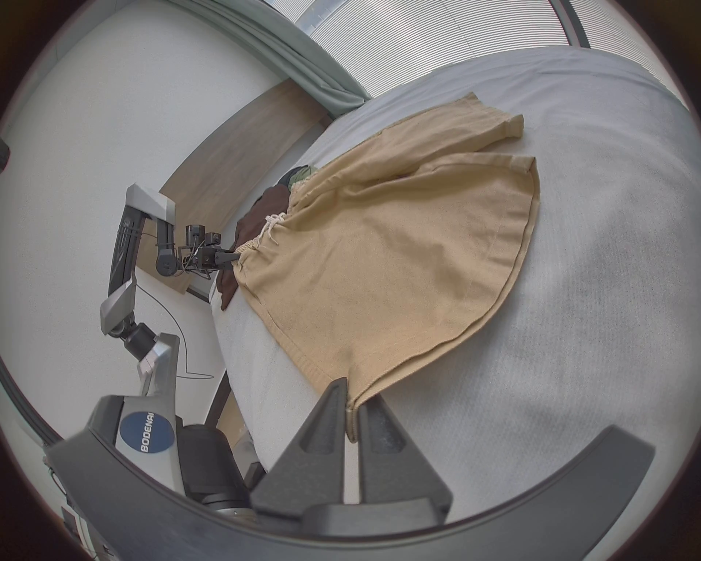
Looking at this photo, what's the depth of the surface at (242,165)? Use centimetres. The surface at (242,165) sits about 83.9 centimetres away.
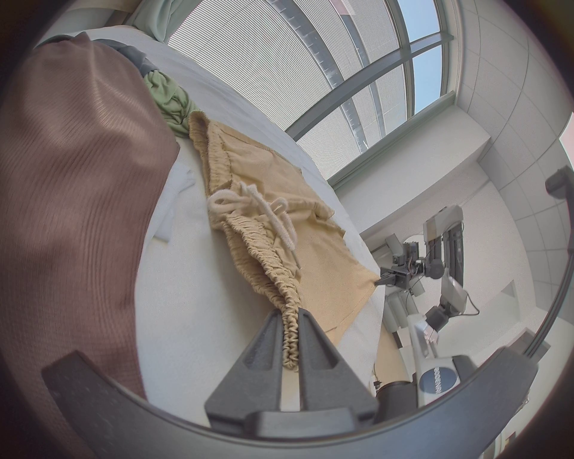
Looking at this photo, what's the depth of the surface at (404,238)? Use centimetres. The surface at (404,238) sits about 222.9 centimetres away.
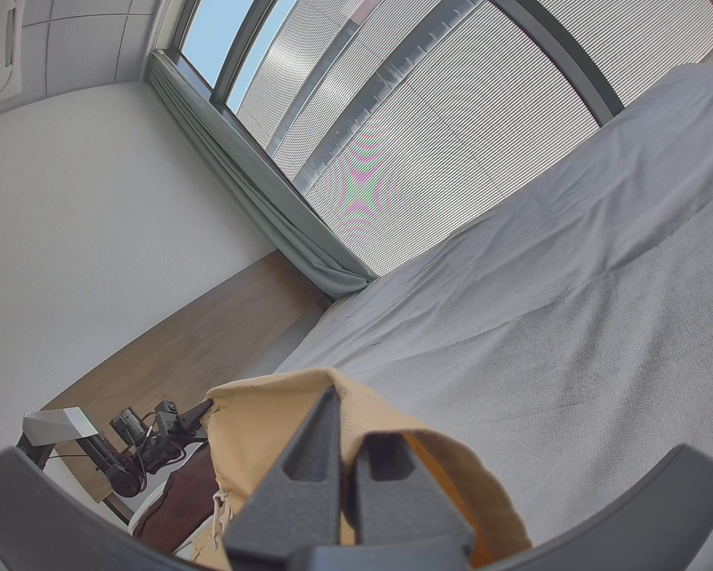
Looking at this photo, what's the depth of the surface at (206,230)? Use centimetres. The surface at (206,230) sits about 115.2 centimetres away.
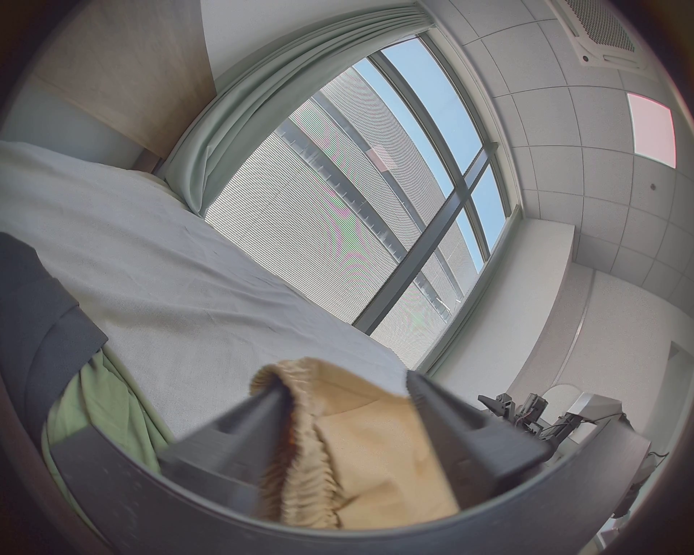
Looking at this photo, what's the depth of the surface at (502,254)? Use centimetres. The surface at (502,254) sits about 194.3 centimetres away.
